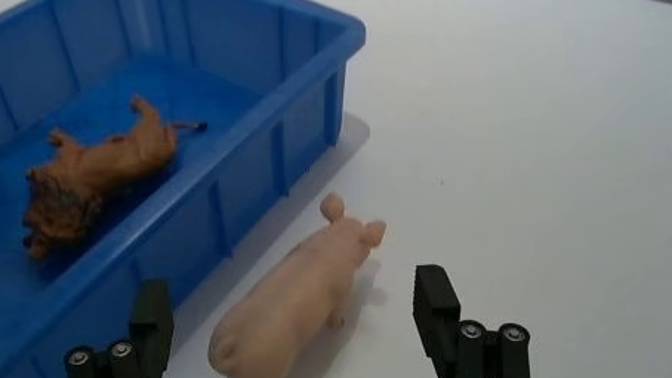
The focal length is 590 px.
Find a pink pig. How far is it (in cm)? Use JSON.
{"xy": [256, 343], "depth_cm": 19.2}
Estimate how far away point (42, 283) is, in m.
0.27
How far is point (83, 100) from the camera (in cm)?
37.2
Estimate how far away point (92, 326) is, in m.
0.21
